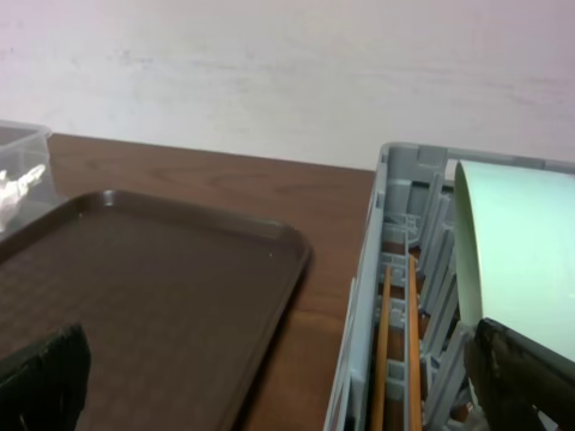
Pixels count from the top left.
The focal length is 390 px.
**Tell which is farther away: the spot at pixel (46, 400) or the spot at pixel (96, 129).**
spot at pixel (96, 129)

**For the spot at pixel (413, 328) and the spot at pixel (216, 133), whose distance to the camera is larger?**
spot at pixel (216, 133)

**does the spot at pixel (195, 54) sit closer to the lens than the spot at pixel (104, 224) does
Answer yes or no.**
No

**What's the camera's distance to the spot at pixel (331, 177) (inches)? Number only.**
22.5

**From the spot at pixel (413, 328), how far is the spot at pixel (331, 177) (inches)? Number only.**
11.8

**how far is the spot at pixel (195, 54) from the spot at pixel (104, 224) in real life
Answer in inches. Number only.**
11.6

